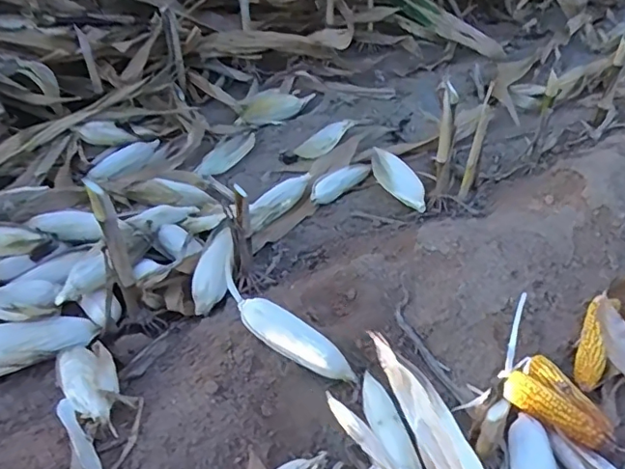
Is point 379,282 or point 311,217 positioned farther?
point 311,217

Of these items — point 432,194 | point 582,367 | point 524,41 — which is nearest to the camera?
point 582,367

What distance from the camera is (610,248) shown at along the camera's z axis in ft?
3.653

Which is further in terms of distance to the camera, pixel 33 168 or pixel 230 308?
pixel 33 168

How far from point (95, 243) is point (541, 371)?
0.870 metres

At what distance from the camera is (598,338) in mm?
967

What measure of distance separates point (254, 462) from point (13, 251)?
694 mm

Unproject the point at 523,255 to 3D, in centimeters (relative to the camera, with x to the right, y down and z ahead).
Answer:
(41.4, 4.1, 107.3)

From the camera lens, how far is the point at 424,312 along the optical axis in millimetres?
1008

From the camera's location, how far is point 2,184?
1.441 metres

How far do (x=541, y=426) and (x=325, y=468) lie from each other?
35.0cm

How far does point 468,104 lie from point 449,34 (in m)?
0.449

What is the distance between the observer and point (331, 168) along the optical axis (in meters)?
1.445

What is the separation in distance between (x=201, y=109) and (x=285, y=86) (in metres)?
0.274

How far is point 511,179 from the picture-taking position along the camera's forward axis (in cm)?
135.4

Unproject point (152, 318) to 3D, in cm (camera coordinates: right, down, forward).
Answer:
(-29.6, 15.6, 105.1)

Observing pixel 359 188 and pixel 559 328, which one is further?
pixel 359 188

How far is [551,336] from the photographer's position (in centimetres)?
99.8

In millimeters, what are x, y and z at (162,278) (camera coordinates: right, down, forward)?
(-285, 83, 1079)

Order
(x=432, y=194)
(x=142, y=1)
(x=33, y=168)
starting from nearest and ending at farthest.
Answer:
(x=432, y=194), (x=33, y=168), (x=142, y=1)

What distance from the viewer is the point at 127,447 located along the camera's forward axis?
79.9 cm

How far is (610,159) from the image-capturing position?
126.1 centimetres

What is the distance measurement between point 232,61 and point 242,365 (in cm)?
119.7
